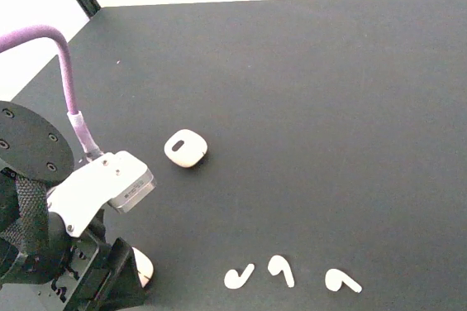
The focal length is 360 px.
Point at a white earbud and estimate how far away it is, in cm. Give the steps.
Position in the image: (279, 265)
Edges: (271, 259), (294, 282)
Apparent size = √((294 − 271)² + (282 − 259)²) = 33 px
True size ≈ 3.1 cm
Distance from the camera = focal length × true size ÷ apparent size = 360 × 3.1 ÷ 33 = 33.8 cm
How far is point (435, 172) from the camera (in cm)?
35.8
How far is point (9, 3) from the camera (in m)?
0.681
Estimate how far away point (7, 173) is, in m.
0.190
